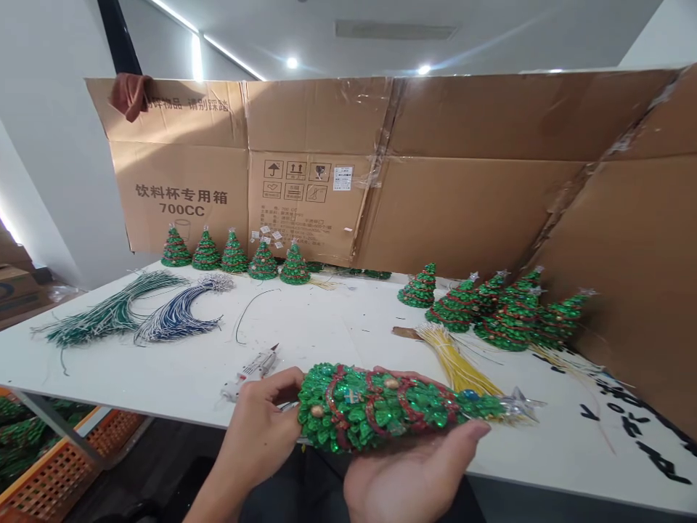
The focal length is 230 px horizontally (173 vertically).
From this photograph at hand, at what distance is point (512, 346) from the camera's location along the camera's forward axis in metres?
0.61

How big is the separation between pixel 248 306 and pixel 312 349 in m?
0.23

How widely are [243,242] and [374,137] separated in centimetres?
57.1

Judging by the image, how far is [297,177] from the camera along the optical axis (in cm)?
67.4

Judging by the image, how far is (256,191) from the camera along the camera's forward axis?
0.70 metres

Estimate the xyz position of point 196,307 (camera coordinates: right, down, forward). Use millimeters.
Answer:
(-382, 153, 515)

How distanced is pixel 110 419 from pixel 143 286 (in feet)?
2.07

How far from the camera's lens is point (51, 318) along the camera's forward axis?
37.6 centimetres

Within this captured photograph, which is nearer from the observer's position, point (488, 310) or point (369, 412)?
point (369, 412)

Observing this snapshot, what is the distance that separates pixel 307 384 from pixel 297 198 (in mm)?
643

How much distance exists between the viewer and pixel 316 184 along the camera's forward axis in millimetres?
678

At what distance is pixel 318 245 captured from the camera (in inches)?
30.22

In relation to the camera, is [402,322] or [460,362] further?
[402,322]

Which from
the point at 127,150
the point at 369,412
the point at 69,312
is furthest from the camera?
the point at 127,150

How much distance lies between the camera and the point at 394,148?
2.090ft

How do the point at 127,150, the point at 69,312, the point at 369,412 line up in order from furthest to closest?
the point at 127,150 > the point at 69,312 > the point at 369,412

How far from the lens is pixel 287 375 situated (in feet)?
0.82

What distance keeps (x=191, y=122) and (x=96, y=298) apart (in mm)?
685

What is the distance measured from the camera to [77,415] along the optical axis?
26.47 inches

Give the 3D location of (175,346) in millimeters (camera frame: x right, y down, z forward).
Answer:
(-335, 221, 388)

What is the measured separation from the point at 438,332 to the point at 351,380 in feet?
1.22

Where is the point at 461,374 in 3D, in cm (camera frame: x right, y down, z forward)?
(19.6, 27.1, 46.7)

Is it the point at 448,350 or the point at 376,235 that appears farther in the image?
the point at 376,235
